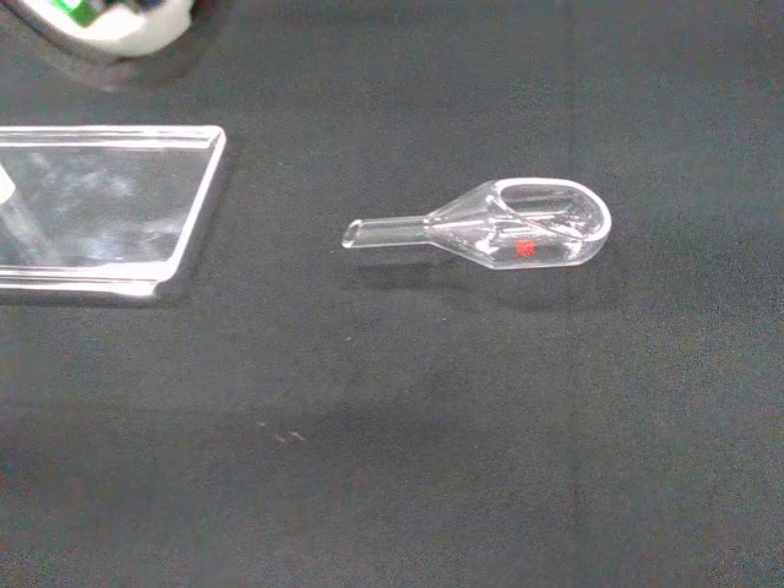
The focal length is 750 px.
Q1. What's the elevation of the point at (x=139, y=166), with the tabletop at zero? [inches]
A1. Its height is 0 in.

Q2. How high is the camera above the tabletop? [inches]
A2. The camera is at 9 in.

